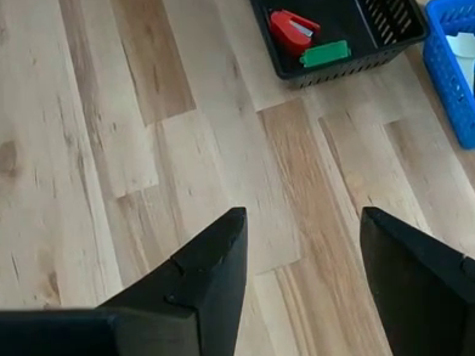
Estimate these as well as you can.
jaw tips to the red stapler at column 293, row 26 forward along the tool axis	9 in
